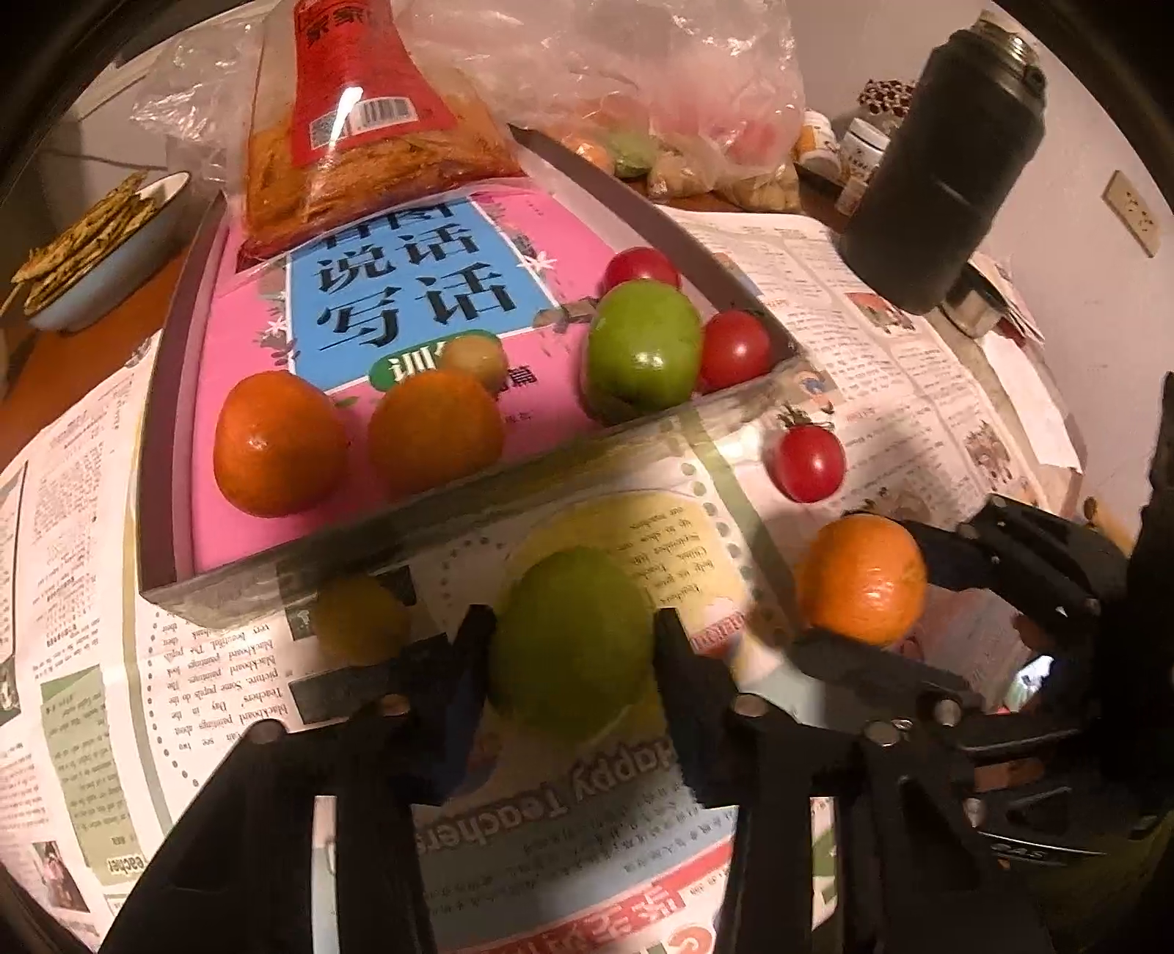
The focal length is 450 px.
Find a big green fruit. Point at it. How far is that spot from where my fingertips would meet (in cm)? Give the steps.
Where the fingertips would meet: pixel (577, 619), depth ≈ 13.1 cm
Big green fruit: pixel (642, 359), depth ≈ 12.2 cm
Forward = object depth − fingertip depth = 12.2 − 13.1 = -0.9 cm
Right of the fingertips ≈ 1.8 cm
Down from the fingertips ≈ -7.5 cm
Straight-line distance = √(forward² + right² + down²) = √((-0.9)² + 1.8² + (-7.5)²) = 7.8 cm
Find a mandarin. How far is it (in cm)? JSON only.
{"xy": [862, 584], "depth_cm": 9.8}
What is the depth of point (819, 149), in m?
0.337
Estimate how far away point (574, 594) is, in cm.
9.9
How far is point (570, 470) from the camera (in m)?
0.126
